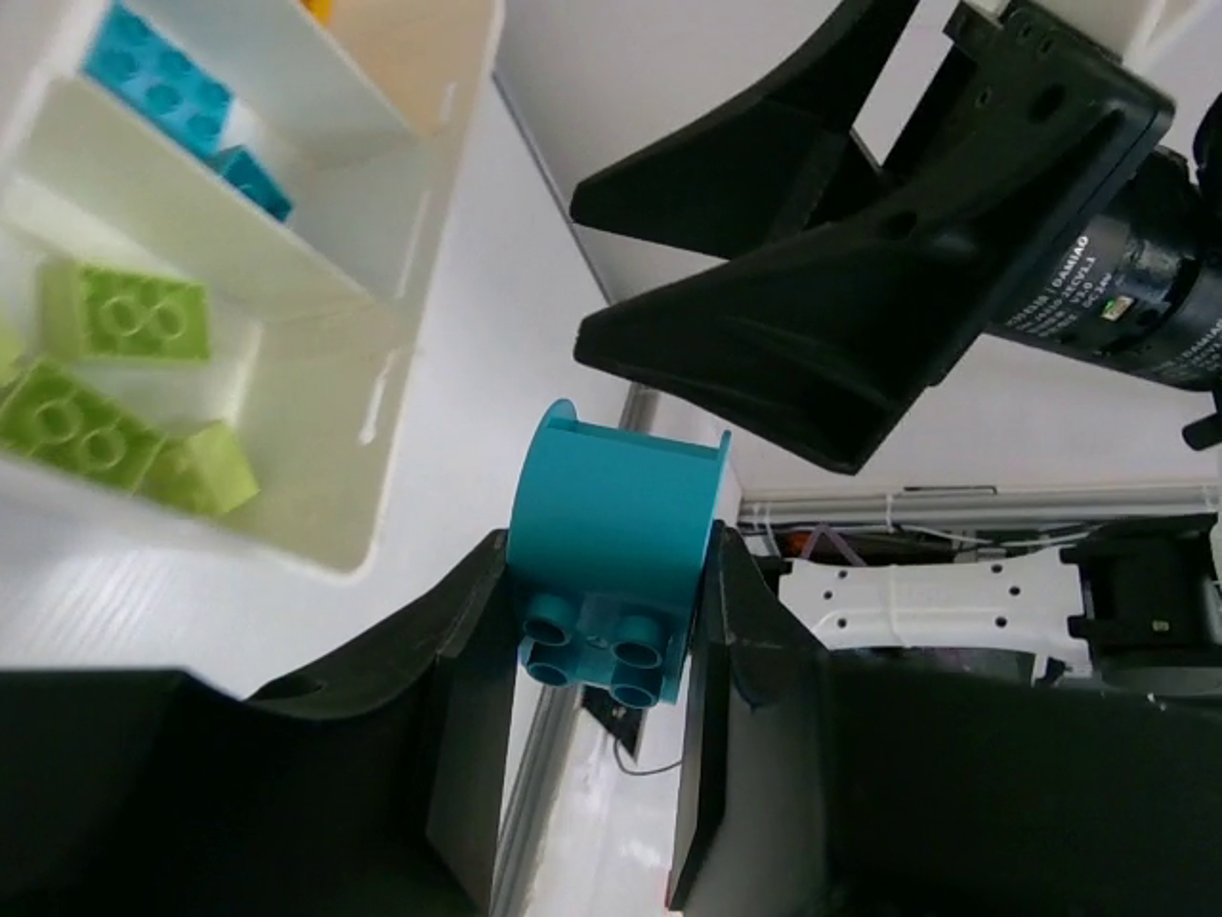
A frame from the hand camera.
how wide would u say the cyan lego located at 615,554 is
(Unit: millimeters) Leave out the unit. 31
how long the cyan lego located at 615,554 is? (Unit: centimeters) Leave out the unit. 4.5
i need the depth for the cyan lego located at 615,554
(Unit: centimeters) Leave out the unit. 12.0
